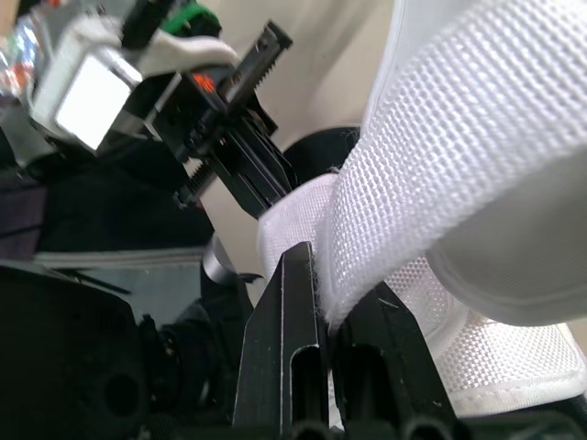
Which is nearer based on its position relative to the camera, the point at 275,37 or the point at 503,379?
the point at 503,379

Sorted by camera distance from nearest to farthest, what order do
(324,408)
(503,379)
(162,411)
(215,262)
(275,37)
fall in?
(324,408)
(503,379)
(275,37)
(162,411)
(215,262)

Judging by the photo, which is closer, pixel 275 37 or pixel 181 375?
pixel 275 37

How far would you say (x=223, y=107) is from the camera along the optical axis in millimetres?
177

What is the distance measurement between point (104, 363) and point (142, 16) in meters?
0.25

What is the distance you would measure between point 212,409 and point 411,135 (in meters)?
0.37

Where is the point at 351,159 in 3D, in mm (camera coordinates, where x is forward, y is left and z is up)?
(64, -10, 12)

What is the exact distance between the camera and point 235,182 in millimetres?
197

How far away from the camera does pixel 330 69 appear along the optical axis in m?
0.20

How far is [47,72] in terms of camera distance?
133mm

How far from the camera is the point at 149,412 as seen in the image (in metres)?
0.30

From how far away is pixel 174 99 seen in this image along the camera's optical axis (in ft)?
0.60

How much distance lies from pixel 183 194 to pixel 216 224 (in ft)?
0.11

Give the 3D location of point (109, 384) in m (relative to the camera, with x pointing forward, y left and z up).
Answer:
(0.270, 0.141, -0.121)

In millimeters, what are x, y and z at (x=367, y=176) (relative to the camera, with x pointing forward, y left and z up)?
(61, -12, 8)

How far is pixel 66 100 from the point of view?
0.457ft

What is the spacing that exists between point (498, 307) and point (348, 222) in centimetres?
6.2

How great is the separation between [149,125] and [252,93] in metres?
0.06

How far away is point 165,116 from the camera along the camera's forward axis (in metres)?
0.19

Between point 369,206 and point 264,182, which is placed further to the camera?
point 264,182

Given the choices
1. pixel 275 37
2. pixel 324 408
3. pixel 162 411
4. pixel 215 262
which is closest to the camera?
pixel 324 408

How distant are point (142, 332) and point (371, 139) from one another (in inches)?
12.59

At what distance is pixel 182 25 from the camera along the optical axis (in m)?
0.19
